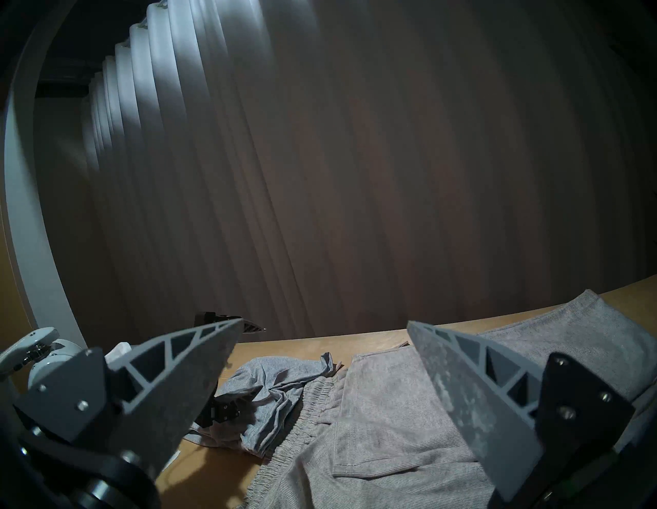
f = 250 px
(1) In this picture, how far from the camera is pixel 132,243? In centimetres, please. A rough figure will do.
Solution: 169
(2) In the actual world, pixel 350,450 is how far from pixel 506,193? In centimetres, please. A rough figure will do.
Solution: 89
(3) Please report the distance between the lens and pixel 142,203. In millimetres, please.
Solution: 1531
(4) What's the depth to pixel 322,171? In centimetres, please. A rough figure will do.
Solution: 102
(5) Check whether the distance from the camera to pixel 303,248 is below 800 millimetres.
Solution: No.
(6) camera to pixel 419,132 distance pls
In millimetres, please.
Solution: 839
